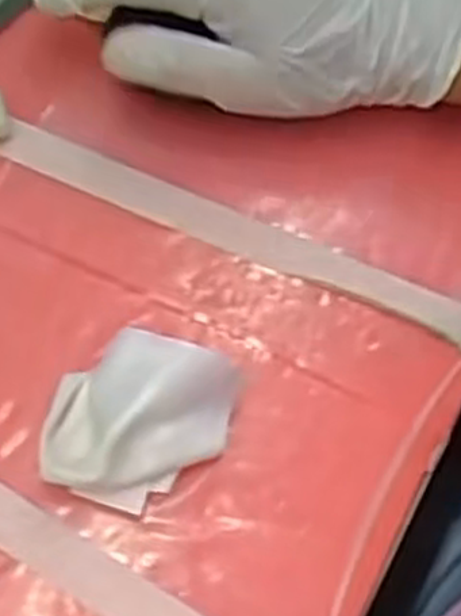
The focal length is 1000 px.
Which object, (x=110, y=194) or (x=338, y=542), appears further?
(x=110, y=194)

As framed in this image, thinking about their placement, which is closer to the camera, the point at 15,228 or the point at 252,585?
the point at 252,585

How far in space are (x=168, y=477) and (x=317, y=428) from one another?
5.8 cm

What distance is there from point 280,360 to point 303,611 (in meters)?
0.094

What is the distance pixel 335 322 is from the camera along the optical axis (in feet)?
1.272

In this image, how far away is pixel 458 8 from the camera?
0.409m

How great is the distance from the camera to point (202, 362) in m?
0.348

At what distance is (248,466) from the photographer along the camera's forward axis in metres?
0.352

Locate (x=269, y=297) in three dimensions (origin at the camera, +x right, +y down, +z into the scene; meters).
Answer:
(0.015, -0.004, 0.390)

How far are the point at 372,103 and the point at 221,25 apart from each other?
6.9 cm

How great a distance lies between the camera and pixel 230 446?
0.356 m

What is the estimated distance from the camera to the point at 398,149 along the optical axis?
1.382 feet

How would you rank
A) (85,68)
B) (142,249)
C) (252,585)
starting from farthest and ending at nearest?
(85,68) → (142,249) → (252,585)

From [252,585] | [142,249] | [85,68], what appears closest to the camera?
[252,585]

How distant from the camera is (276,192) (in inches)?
16.24

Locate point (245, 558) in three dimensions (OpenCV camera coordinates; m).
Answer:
(0.005, 0.085, 0.337)

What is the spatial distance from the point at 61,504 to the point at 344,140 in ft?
0.615

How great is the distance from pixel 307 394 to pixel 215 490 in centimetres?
5.2

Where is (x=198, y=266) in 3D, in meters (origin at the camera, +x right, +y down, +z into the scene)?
(-0.013, -0.016, 0.394)

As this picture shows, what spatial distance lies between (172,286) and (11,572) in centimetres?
12.6

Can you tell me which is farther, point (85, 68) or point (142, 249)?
point (85, 68)

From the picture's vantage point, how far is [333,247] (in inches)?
15.95

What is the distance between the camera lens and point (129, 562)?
331 millimetres
